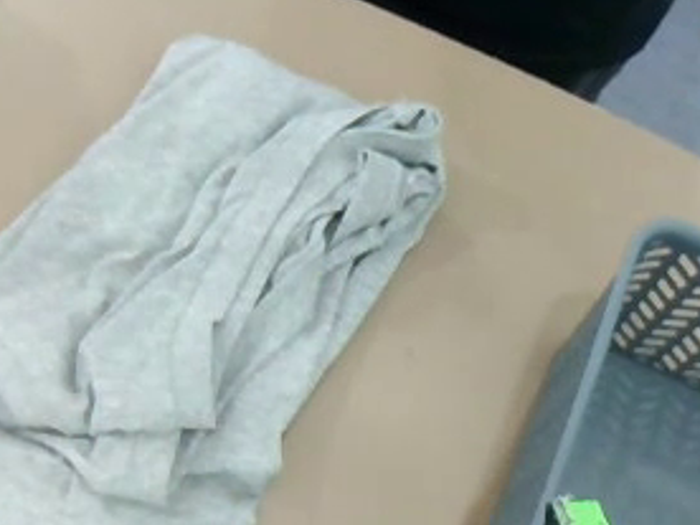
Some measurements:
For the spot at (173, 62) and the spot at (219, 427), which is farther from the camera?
the spot at (173, 62)
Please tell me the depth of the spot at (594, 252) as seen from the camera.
approx. 0.525 m
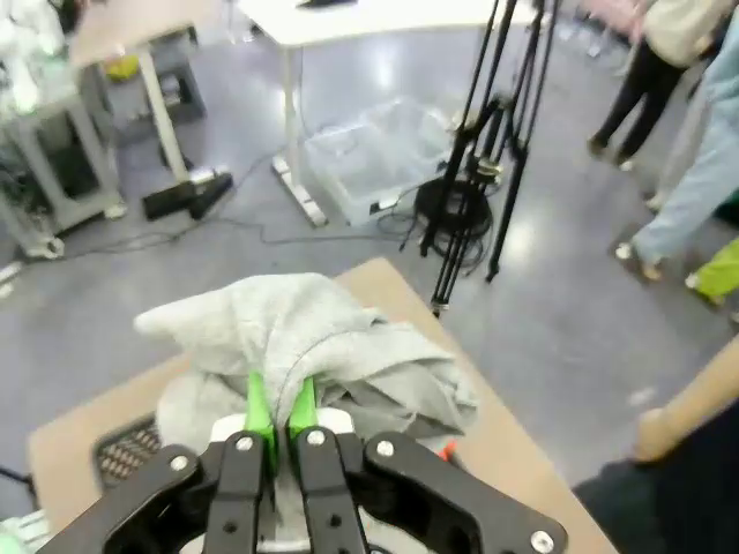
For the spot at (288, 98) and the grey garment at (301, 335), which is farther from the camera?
the spot at (288, 98)
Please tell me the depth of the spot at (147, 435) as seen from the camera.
approx. 0.358 m
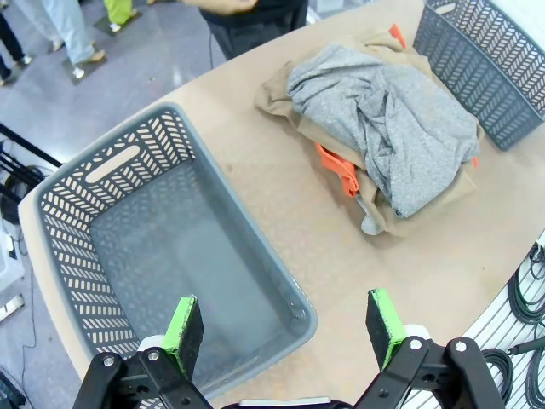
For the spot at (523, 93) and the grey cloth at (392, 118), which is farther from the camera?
the spot at (523, 93)
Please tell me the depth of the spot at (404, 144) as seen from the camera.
approx. 0.337 m
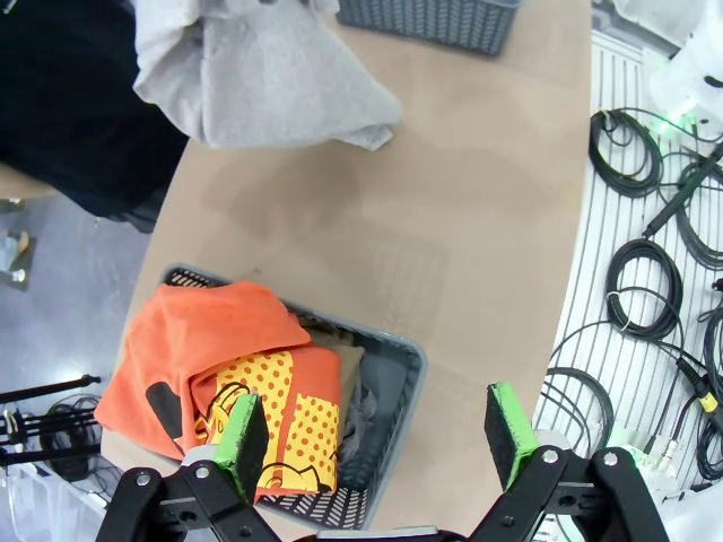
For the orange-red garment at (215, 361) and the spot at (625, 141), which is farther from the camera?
the spot at (625, 141)
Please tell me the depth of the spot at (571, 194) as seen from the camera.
approx. 0.518 m
